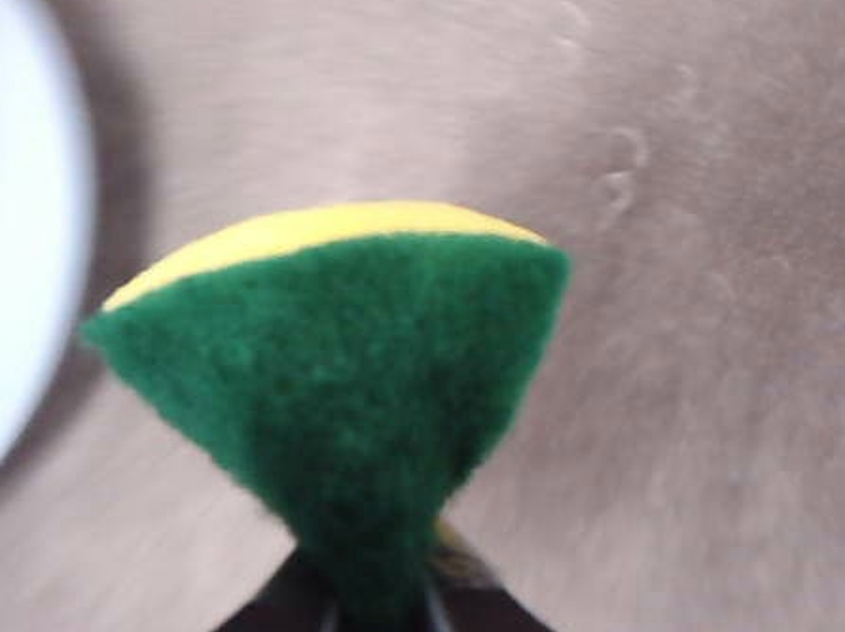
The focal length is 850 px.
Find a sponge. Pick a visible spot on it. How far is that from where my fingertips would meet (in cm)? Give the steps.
Where the fingertips would meet: pixel (377, 527), depth ≈ 13.4 cm
Sponge: pixel (345, 351), depth ≈ 8.9 cm
Ahead = object depth - fingertip depth = 8.9 - 13.4 = -4.5 cm
Right of the fingertips ≈ -0.3 cm
Down from the fingertips ≈ -2.7 cm
Distance = √(ahead² + right² + down²) = √((-4.5)² + (-0.3)² + (-2.7)²) = 5.3 cm
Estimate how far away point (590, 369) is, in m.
0.226
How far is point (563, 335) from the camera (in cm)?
22.8
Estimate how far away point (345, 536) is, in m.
0.095
